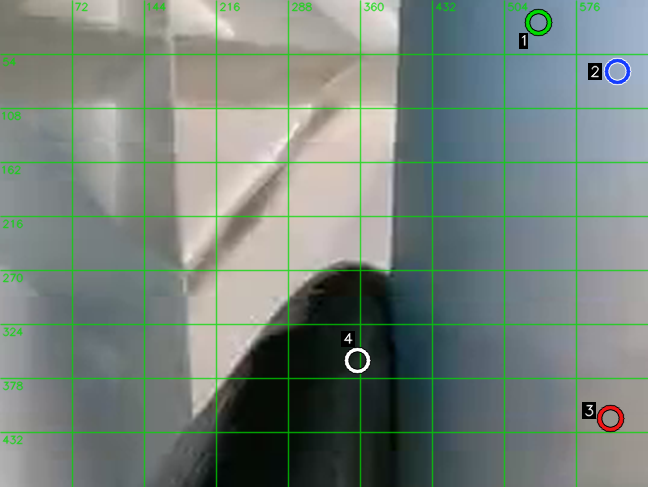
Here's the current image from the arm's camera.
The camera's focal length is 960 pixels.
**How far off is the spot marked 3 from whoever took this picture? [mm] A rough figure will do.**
83 millimeters

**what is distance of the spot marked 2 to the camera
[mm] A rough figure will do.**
77 millimeters

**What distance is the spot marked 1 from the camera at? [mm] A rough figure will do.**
79 millimeters

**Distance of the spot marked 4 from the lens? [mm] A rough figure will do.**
87 millimeters

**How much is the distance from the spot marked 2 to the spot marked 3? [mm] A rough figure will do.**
31 millimeters

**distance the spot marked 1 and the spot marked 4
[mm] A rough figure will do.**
34 millimeters

